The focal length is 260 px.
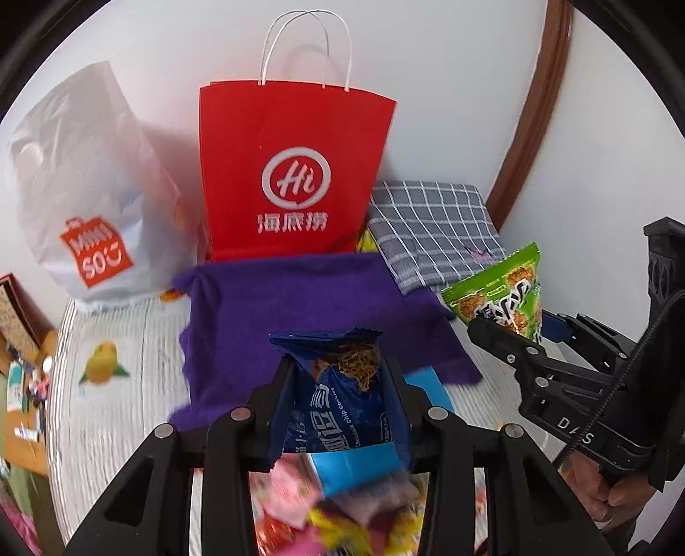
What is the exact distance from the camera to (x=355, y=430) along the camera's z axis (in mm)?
105

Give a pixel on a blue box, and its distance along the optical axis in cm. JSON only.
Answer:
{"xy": [355, 471], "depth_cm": 18.7}

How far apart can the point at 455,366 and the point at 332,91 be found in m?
0.360

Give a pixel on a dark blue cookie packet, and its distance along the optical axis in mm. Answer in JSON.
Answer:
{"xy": [343, 402], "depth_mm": 104}

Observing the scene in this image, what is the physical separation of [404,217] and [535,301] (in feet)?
1.177

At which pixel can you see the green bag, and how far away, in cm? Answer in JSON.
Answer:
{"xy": [498, 291], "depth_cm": 14.1}

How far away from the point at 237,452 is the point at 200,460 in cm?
1.7

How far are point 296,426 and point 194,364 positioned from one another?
192mm

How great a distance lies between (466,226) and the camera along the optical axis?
0.512m

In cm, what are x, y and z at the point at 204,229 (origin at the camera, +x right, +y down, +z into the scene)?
(-21.2, -10.7, 37.3)

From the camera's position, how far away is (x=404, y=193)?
47.8 centimetres

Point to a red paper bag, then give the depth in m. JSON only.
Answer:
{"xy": [295, 171], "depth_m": 0.285}

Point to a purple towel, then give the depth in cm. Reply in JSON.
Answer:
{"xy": [308, 308], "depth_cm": 36.3}

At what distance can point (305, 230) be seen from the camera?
36.2cm

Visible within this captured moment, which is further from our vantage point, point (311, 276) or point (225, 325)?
point (311, 276)

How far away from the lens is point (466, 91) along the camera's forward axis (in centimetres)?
36.6

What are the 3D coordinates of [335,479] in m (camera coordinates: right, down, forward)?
(-0.002, 0.151, 0.180)

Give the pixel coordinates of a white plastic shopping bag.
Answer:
(86, 193)

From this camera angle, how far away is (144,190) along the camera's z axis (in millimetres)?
210

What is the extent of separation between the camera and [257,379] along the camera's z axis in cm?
27.8

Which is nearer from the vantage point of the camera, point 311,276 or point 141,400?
point 141,400

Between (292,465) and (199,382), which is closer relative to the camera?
(292,465)

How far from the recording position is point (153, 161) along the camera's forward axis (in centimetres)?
22.9
